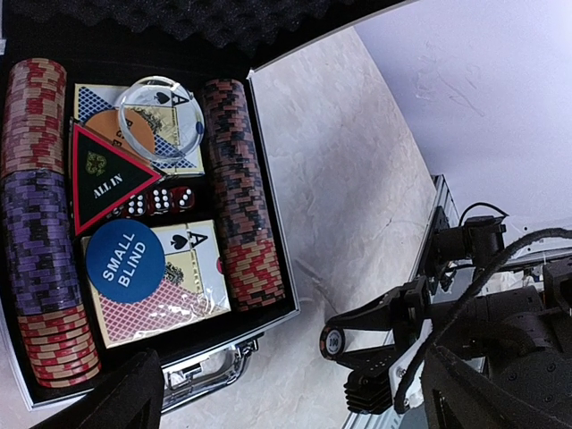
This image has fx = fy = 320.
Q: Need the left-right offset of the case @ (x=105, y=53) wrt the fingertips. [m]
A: left: 0.118 m
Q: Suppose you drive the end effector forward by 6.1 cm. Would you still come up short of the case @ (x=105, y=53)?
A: yes
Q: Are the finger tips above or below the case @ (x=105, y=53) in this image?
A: below
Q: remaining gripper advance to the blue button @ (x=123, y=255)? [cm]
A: 7.3 cm
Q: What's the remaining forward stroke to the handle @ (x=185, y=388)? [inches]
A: 2.2 in
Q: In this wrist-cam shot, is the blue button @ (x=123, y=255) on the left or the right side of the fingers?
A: left
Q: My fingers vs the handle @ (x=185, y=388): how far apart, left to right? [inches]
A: left: 2.9 in
